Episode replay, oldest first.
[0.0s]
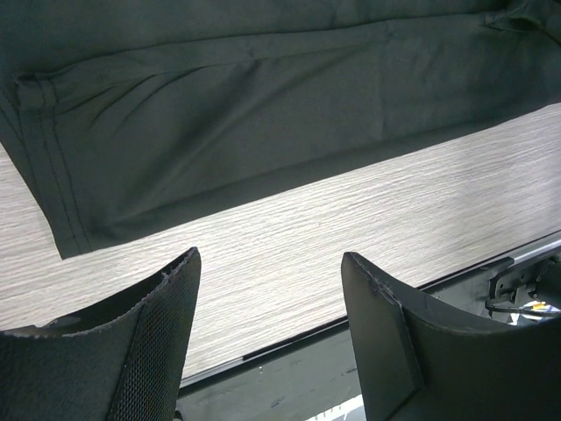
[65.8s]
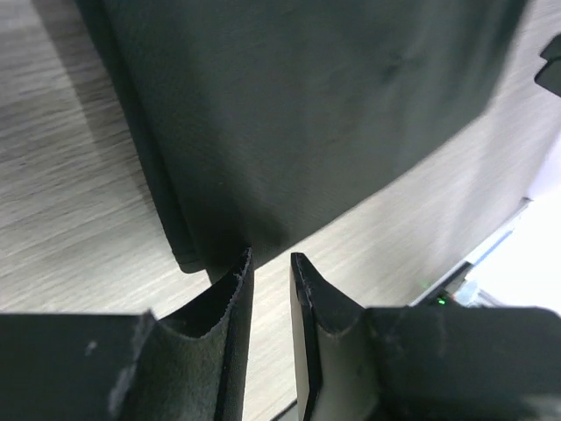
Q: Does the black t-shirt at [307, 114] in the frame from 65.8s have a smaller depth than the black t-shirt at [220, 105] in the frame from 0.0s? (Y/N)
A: Y
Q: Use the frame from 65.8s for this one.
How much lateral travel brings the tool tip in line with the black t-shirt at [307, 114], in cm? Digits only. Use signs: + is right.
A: 1.6
